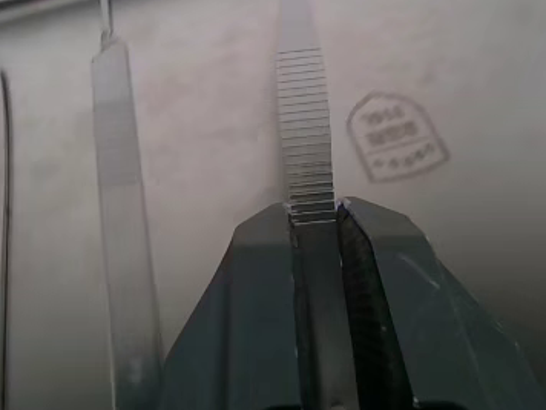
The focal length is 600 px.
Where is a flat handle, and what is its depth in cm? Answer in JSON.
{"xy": [123, 192], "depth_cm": 13.2}
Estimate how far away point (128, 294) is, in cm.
11.8
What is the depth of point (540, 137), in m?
0.135
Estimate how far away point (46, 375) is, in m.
0.110
